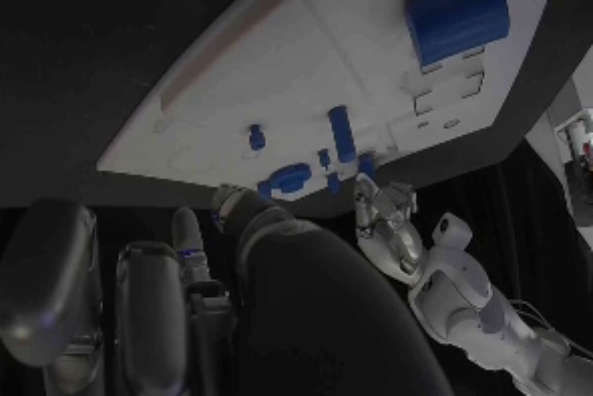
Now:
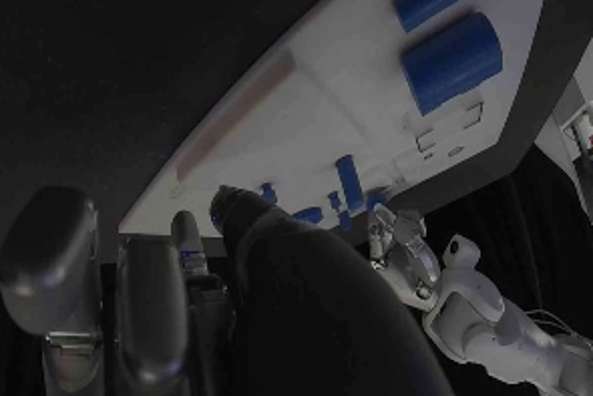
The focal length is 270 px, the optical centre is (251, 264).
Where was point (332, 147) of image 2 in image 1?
[326, 94]
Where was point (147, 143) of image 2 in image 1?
[131, 68]
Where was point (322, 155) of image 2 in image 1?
[315, 101]
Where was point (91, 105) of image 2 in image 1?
[73, 18]
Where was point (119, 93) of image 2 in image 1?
[104, 6]
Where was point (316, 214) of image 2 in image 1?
[304, 170]
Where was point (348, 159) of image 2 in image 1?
[342, 110]
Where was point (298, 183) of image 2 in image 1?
[288, 130]
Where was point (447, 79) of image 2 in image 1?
[452, 33]
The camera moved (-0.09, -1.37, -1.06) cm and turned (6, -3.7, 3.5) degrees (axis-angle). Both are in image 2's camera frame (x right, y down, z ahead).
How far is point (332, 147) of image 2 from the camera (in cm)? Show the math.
Match in image 1: (326, 94)
Lens distortion: too large to triangulate
Depth ≈ 20.4 cm
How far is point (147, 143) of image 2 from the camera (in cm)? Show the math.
Match in image 1: (131, 68)
Lens distortion: too large to triangulate
Depth ≈ 17.2 cm
